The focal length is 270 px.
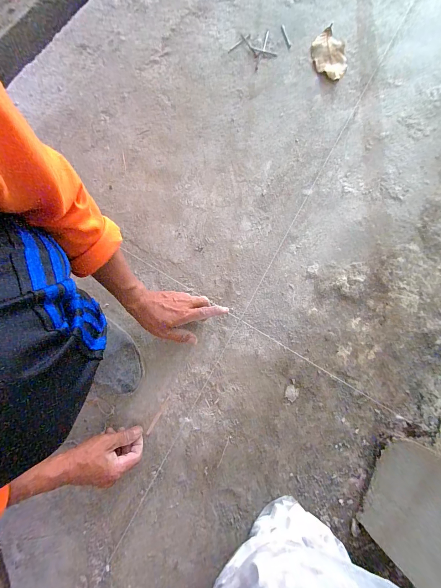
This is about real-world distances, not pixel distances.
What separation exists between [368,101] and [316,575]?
3.172 feet

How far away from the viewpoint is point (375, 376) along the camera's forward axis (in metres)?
0.561

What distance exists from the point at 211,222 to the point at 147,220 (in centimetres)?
14.3

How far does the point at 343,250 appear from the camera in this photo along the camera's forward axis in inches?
24.27

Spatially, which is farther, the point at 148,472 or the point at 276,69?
the point at 276,69

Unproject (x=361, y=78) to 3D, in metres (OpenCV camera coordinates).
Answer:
(0.373, -0.570, 0.720)

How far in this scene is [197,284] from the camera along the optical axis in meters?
0.588

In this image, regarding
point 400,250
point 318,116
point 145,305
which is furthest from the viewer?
point 318,116

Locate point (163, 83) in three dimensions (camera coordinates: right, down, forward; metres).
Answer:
(-0.146, -0.540, 0.698)

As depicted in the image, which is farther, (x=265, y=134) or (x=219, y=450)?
(x=265, y=134)

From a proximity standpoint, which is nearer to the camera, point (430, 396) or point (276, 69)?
point (430, 396)

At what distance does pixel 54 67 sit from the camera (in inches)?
27.04

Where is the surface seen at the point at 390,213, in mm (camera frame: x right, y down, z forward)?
(404, -192, 649)

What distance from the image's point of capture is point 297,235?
62.0 centimetres

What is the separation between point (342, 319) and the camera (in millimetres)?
581

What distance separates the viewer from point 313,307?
0.584 metres

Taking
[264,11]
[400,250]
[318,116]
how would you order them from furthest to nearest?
[264,11], [318,116], [400,250]

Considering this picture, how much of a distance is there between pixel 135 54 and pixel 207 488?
102.7 centimetres

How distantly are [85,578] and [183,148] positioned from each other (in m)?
0.880

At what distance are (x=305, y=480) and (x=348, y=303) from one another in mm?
363

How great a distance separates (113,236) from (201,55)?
65.4cm

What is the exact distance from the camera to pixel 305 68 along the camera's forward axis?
724mm

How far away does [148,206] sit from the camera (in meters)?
0.623
